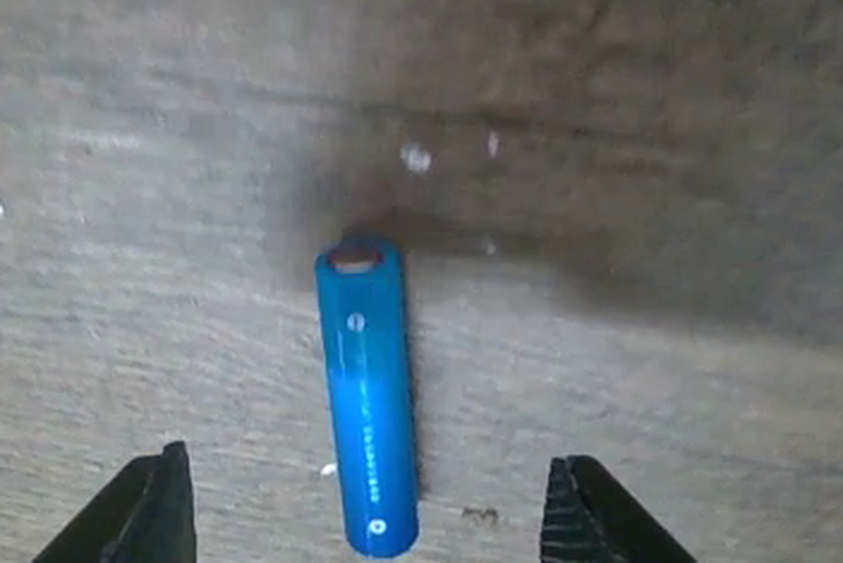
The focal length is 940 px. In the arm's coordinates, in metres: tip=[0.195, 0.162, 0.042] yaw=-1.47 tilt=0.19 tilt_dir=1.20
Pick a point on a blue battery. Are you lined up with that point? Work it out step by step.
Blue battery: at (360, 291)
Spot straight below the gripper: (438, 365)
Error right in the image ~ -0.009 m
Error up in the image ~ 0.015 m
Image right, in the arm's axes = (cos(yaw), sin(yaw)) = (cos(-1.47), sin(-1.47)) = (0.101, -0.995)
Image up, in the arm's axes = (-sin(yaw), cos(yaw)) = (0.995, 0.101)
Move = error right * image right + error up * image up = -0.009 * (0.101, -0.995) + 0.015 * (0.995, 0.101) = (0.014, 0.010) m
New position = tip + move = (0.195, 0.162) + (0.014, 0.010) = (0.209, 0.172) m
Length of the move = sqrt(0.014**2 + 0.010**2) = 0.017 m
Lined up (within 0.02 m)? 0.017 < 0.02, so yes
